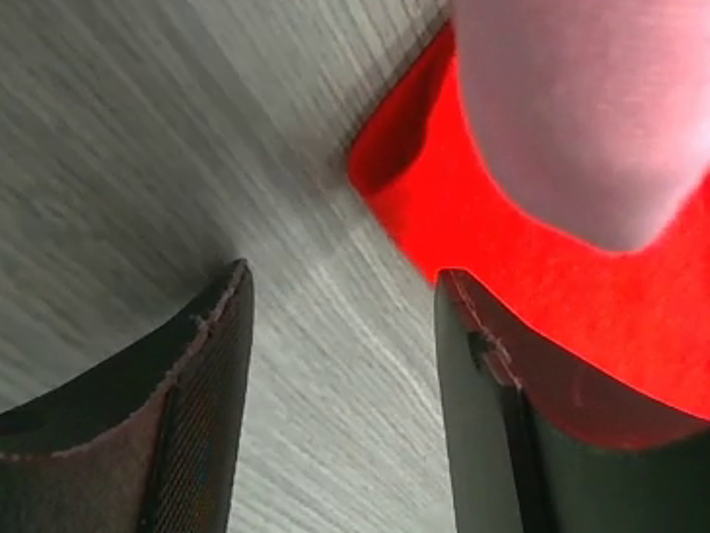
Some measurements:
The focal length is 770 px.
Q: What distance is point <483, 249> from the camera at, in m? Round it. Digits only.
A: 0.21
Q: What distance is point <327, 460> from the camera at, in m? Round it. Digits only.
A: 0.20
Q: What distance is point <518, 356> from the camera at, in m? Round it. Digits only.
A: 0.10
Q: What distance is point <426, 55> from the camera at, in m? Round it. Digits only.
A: 0.16
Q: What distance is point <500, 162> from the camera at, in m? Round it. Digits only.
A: 0.05
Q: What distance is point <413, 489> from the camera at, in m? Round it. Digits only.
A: 0.25
